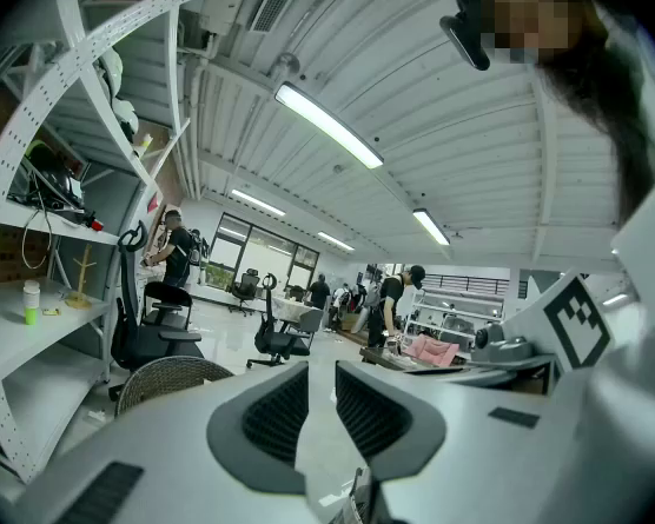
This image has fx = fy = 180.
Q: What's the camera's distance to the spot at pixel (332, 210)? Answer in a sentence.
A: The distance between the camera and the spot at pixel (332, 210) comes out to 12.6 feet.
Q: What is the distance between the camera and the spot at pixel (417, 355)? Answer in a sentence.
A: The scene depth at the spot at pixel (417, 355) is 7.2 feet.
Q: What's the camera depth reading for the spot at pixel (209, 133)? Answer in a sentence.
A: In this image, the depth of the spot at pixel (209, 133) is roughly 6.9 feet.
Q: How far into the scene is the spot at pixel (374, 253), counting from the camera? Answer in a sentence.
A: Relative to the camera, the spot at pixel (374, 253) sits at a depth of 17.1 feet.
Q: Can you estimate how far the spot at pixel (324, 377) is from the spot at pixel (235, 236)? Answer in a sentence.
A: A string stretched from the spot at pixel (235, 236) to the spot at pixel (324, 377) would measure 14.1 feet.
Q: Depth-wise, the spot at pixel (324, 377) or the spot at pixel (235, 236): which comes first? Answer in a sentence.
A: Between the spot at pixel (324, 377) and the spot at pixel (235, 236), the lens is nearest to the spot at pixel (324, 377).
Q: The spot at pixel (434, 260) — depth? Answer in a sentence.
A: The camera sees the spot at pixel (434, 260) at a depth of 14.1 feet.
